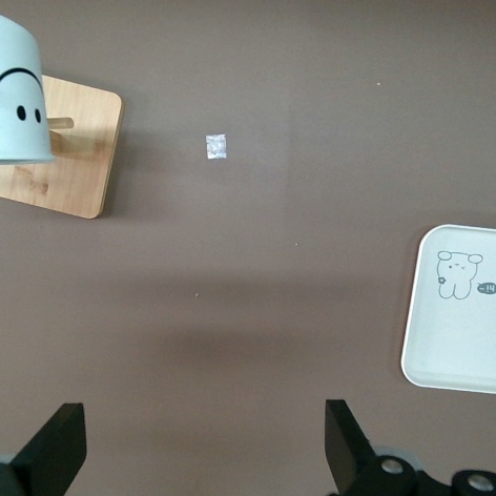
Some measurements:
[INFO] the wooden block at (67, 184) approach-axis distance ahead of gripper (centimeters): 36.2
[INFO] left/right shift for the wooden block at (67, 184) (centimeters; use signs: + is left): +20.0
